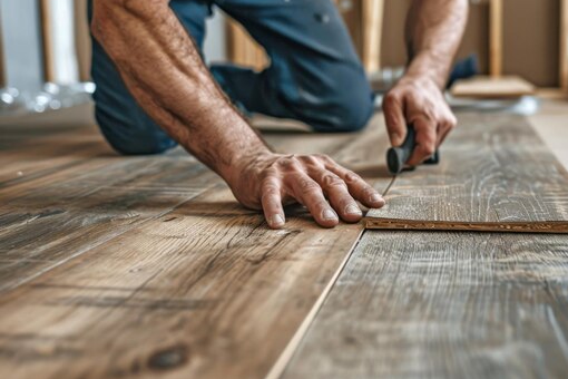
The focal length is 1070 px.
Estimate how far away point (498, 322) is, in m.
0.88
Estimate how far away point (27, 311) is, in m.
0.91
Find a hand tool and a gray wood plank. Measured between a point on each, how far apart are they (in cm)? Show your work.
Hand tool: pixel (405, 153), depth ≈ 136.0 cm
Gray wood plank: pixel (491, 184), depth ≈ 131.8 cm
Offset in the image plane ≈ 11.0 cm
Depth offset = 136.0 − 131.8 = 4.2 cm
Distance = √(offset in the image plane² + depth offset²) = √(11.0² + 4.2²) = 11.8 cm
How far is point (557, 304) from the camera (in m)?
0.91
